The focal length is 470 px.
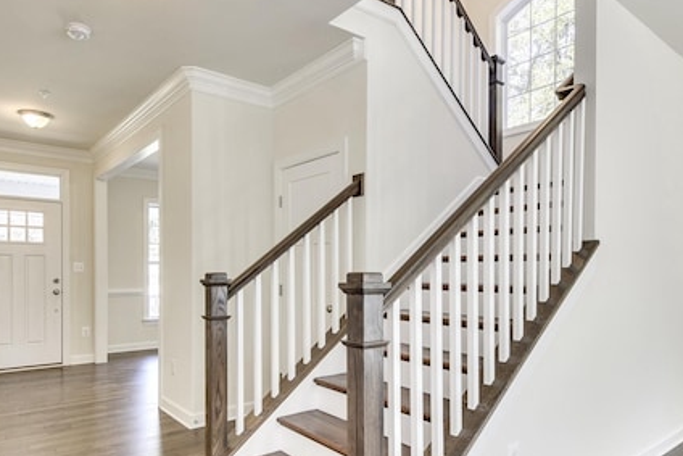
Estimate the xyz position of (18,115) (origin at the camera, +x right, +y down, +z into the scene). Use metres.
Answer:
(-3.01, -1.04, 4.39)

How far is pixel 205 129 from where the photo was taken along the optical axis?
358 cm

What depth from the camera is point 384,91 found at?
124 inches

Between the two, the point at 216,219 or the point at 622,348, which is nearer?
the point at 622,348

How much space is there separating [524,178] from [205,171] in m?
2.32

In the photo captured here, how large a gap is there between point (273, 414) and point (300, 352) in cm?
78

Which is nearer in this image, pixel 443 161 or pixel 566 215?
pixel 566 215

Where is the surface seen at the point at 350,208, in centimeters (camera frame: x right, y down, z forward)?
(5, -11, 295)

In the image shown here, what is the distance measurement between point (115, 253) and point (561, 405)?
5.88m

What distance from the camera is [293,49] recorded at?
10.6ft

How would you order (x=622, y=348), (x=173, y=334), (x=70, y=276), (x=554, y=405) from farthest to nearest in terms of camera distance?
(x=70, y=276), (x=173, y=334), (x=622, y=348), (x=554, y=405)

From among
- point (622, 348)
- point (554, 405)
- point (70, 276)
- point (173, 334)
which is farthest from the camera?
point (70, 276)

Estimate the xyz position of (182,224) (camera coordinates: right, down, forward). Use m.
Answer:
(-1.23, -0.02, 3.61)

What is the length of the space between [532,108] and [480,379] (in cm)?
366

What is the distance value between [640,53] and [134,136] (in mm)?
4100

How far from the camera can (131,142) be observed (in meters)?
4.64

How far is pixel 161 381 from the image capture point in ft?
12.6

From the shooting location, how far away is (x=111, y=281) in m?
6.25

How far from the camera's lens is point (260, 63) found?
11.3 feet

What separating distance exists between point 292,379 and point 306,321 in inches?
13.0

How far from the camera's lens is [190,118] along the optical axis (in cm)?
356

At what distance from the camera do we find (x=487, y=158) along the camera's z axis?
3879 millimetres

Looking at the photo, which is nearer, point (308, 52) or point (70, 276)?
point (308, 52)
